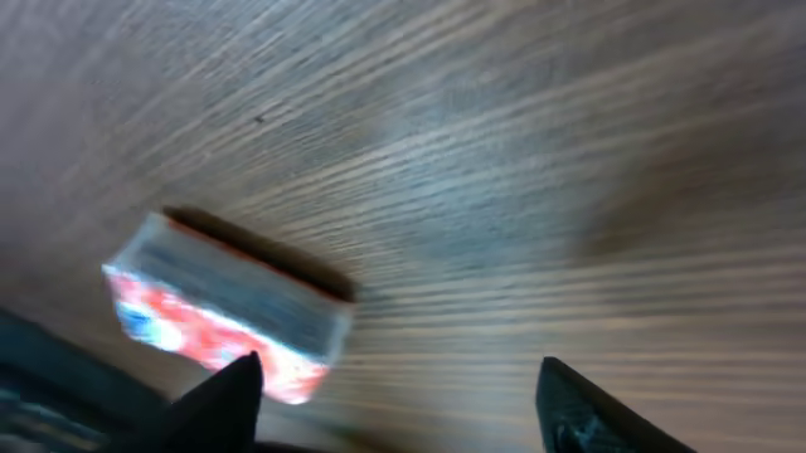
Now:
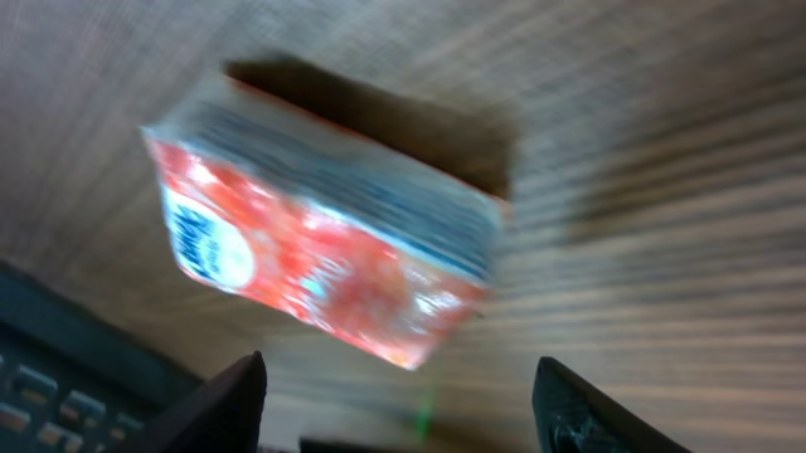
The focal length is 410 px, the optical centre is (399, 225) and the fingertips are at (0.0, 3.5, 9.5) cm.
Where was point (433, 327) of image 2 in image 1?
[301, 385]
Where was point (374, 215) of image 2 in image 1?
[255, 322]
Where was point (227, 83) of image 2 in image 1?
[163, 224]
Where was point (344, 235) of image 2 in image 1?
[237, 332]
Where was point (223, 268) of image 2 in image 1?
[160, 341]
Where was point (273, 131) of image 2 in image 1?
[193, 263]
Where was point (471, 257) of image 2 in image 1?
[315, 348]
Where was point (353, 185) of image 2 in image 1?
[243, 302]
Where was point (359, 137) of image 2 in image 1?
[252, 261]
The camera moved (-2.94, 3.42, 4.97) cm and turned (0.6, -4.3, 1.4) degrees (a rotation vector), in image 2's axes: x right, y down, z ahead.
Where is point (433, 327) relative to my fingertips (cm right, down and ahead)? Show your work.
In image 1: (301, 385)
Lens distortion: small
Without the rotation = (301, 385) rotated by (-0.6, 4.3, -1.4) degrees = (337, 390)
Shift in x = 337 - 433 = -96 px
Pixels from centre = 337 - 399 = -62 px
Depth = (focal length × move right - pixels from centre × move ahead) / shift = (410 × (-2.94) - (-62) × 4.97) / (-96) = (-1205.4 - (-308.14)) / (-96) = -897.26 / (-96) = 9.3 cm
Right of the camera = (x - centre x) × depth / focal length = (433 - 399) × 9.3 / 410 = 0.8 cm
Down from the camera = (y - centre y) × depth / focal length = (327 - 225) × 9.3 / 410 = 2.3 cm
From the fingertips = (right, down, depth) - fingertips = (0.8, 2.3, 9.3) - (0.0, 3.5, 9.5) = (0.8, -1.2, -0.2) cm
Is that point where the fingertips would close? maybe
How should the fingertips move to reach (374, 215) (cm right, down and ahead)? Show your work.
In image 1: (255, 322)
Lens distortion: small
Without the rotation = (255, 322) rotated by (-0.6, 4.3, -1.4) degrees = (291, 327)
Shift in y = 327 - 215 = 112 px
Pixels from centre = 327 - 225 = 102 px
Depth = (focal length × move down - pixels from centre × move ahead) / shift = (410 × 3.42 - 102 × 4.97) / 112 = (1402.2 - 506.94) / 112 = 895.26 / 112 = 8.0 cm
Right of the camera = (x - centre x) × depth / focal length = (374 - 399) × 8.0 / 410 = -0.5 cm
Down from the camera = (y - centre y) × depth / focal length = (215 - 225) × 8.0 / 410 = -0.2 cm
From the fingertips = (right, down, depth) - fingertips = (-0.5, -0.2, 8.0) - (0.0, 3.5, 9.5) = (-0.5, -3.7, -1.5) cm
Is that point where the fingertips would close? no
